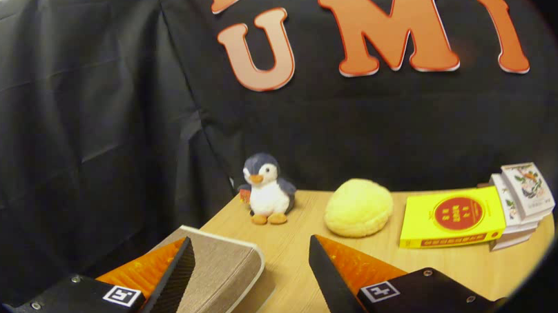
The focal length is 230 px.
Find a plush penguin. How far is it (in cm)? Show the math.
Position in the image: (267, 187)
Edges: (250, 192), (292, 184)
Span in pixels = sqrt((292 - 250)^2 + (192 - 184)^2) = 43 px
Actual span: about 12.2 cm
Depth = focal length * actual span / span in pixels = 230 * 12.2 / 43 = 65.3 cm
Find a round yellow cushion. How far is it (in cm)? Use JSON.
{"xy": [359, 207], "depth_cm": 44.4}
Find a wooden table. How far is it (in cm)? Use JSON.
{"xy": [286, 311], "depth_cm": 31.8}
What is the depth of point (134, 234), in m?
0.760
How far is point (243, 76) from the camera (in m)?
0.805
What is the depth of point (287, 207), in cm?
62.5
